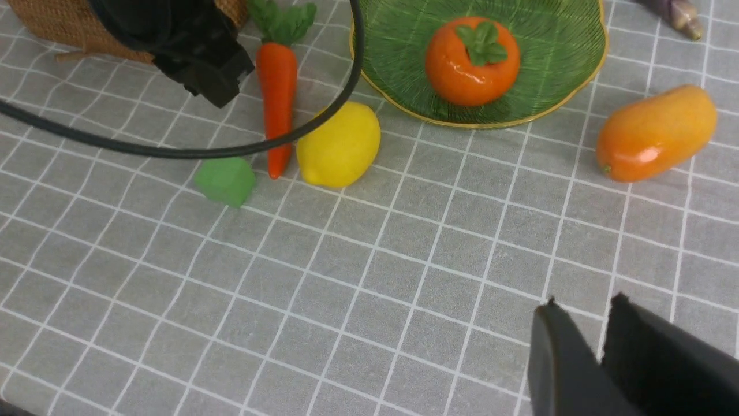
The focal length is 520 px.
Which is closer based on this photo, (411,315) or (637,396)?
(637,396)

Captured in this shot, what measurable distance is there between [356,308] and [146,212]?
0.222 m

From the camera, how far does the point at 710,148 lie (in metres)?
0.482

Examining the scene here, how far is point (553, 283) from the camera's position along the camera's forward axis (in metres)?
0.433

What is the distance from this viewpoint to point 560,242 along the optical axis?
449 millimetres

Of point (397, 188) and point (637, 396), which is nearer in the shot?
point (637, 396)

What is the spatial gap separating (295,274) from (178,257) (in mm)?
108

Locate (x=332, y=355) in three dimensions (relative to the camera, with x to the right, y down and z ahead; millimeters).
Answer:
(-39, 111, 420)

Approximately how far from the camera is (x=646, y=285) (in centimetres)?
42.7

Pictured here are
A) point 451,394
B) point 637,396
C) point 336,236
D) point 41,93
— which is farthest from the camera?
point 41,93

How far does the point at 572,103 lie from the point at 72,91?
0.525 m

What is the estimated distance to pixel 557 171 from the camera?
481 millimetres

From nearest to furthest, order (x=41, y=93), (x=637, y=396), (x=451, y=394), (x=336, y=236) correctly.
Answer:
(x=637, y=396) → (x=451, y=394) → (x=336, y=236) → (x=41, y=93)

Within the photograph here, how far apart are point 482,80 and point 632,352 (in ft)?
1.339

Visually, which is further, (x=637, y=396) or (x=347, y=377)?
(x=347, y=377)

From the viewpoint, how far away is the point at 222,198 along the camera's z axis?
0.478 meters

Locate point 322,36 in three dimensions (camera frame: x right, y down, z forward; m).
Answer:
(-0.065, -0.200, 0.580)

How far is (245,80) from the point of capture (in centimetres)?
55.9

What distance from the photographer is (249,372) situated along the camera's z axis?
418mm

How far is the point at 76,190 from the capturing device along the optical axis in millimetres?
509

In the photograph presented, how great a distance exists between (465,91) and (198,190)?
0.876 feet

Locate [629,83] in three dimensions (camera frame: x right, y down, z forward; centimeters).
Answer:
(24.6, -13.3, 52.3)

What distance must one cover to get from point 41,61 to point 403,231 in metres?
0.464
